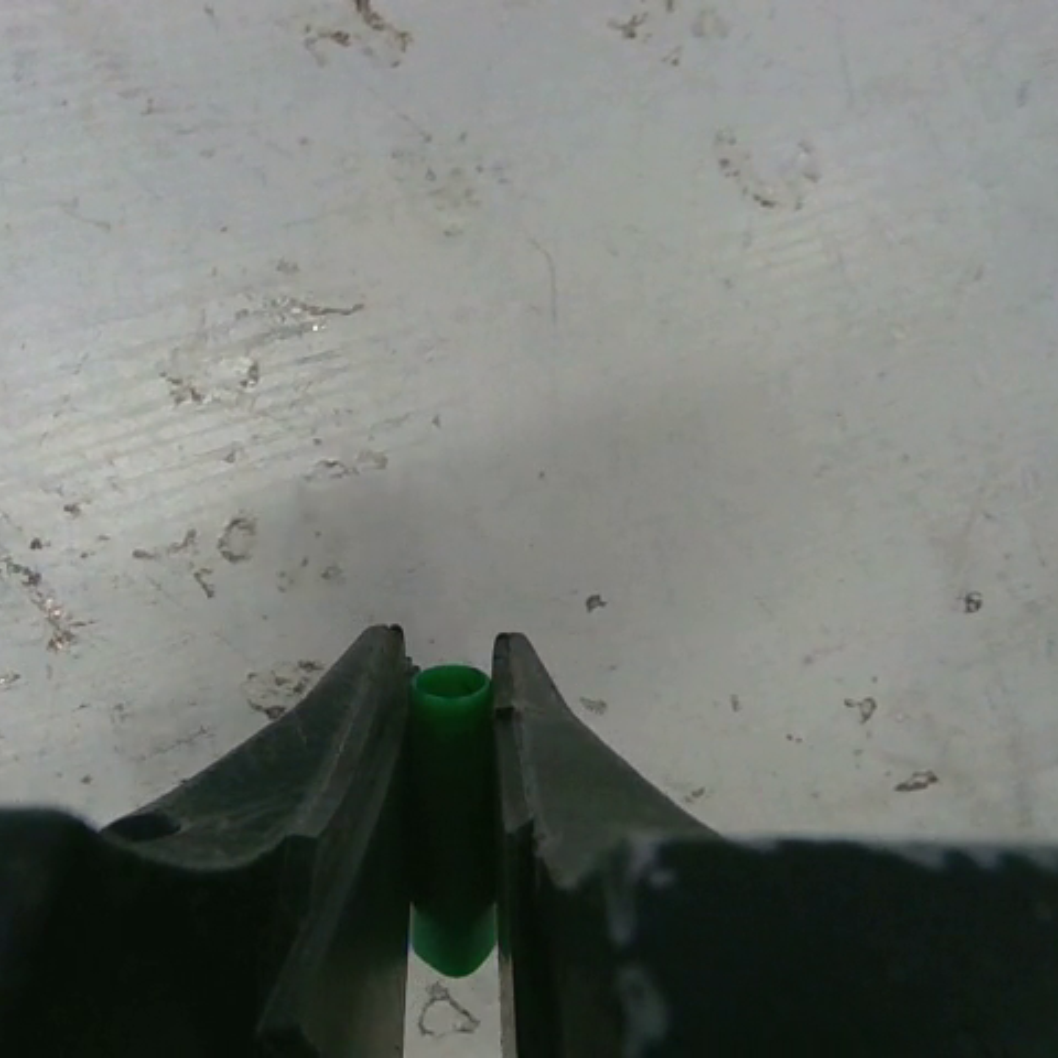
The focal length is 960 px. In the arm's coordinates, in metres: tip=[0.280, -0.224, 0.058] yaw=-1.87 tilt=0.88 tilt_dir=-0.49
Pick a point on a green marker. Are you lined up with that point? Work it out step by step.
Green marker: at (452, 743)
Going straight down, the gripper lands at: (451, 649)
Offset right in the picture: about -0.006 m
Offset up in the picture: about -0.007 m
Picture right, in the arm's axes = (cos(yaw), sin(yaw)) = (cos(-1.87), sin(-1.87)) = (-0.295, -0.956)
Picture up, in the arm's axes = (-sin(yaw), cos(yaw)) = (0.956, -0.295)
Move = offset right * picture right + offset up * picture up = -0.006 * (-0.295, -0.956) + (-0.007) * (0.956, -0.295) = (-0.005, 0.008) m
New position = tip + move = (0.280, -0.224) + (-0.005, 0.008) = (0.275, -0.216) m
Distance to move = sqrt((-0.005)^2 + 0.008^2) = 0.009 m
Lined up (within 0.02 m)? 0.009 < 0.02, so yes
